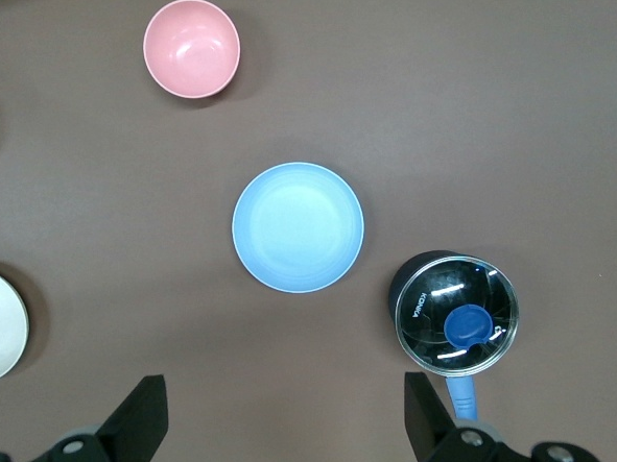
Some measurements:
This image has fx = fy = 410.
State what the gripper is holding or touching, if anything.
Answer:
The gripper does not appear to be holding anything.
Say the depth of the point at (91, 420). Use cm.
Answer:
66.6
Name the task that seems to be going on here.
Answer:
Handling or arranging kitchenware
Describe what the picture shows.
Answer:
A pink bowl, a light blue plate, a dark lidded pot with a blue handle and a partly visible white round item sit on a plain grey-brown surface, with two dark gripper fingers at the bottom edge.
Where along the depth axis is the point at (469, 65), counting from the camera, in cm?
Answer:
60.3
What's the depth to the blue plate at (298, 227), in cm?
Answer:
63.1
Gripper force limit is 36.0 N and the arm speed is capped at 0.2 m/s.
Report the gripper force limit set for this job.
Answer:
36.0 N
